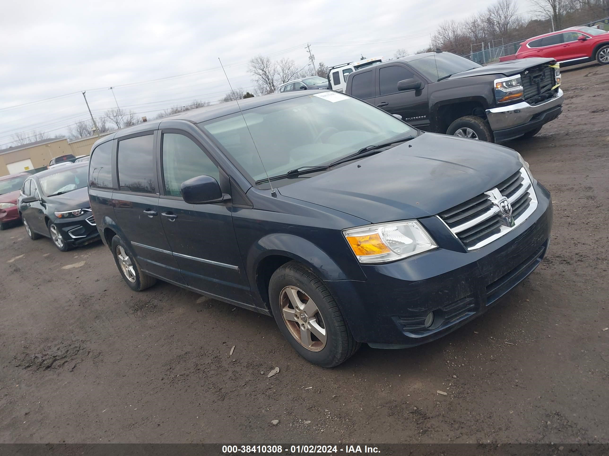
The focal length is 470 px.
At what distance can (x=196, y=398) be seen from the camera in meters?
3.44

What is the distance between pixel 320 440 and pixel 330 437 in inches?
2.3

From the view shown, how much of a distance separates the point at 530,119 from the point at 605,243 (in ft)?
12.7

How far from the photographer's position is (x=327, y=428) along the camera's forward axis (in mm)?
2807

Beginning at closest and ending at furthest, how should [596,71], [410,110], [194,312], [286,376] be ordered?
[286,376] < [194,312] < [410,110] < [596,71]

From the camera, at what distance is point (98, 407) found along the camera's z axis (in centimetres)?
360

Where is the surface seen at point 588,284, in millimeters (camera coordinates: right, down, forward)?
(2192, 439, 3650)

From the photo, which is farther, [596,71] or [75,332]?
[596,71]

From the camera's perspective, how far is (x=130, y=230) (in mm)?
5203

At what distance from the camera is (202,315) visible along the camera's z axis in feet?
16.1

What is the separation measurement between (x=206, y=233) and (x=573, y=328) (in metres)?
2.76

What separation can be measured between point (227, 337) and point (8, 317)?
3767mm

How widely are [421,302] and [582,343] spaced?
116 centimetres

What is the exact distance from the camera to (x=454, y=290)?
2.77 m

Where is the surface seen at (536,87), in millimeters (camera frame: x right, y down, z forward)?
(3825, -2322, 7789)

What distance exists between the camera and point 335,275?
290 centimetres

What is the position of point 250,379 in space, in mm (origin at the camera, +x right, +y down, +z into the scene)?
(-405, 1133, 3533)

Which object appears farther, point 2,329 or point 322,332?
point 2,329

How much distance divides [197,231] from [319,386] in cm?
164

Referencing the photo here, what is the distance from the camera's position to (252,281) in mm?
3598

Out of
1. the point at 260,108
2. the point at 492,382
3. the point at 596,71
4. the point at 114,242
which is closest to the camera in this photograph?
the point at 492,382

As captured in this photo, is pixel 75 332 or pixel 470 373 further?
pixel 75 332

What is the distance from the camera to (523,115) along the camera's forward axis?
7.39 metres
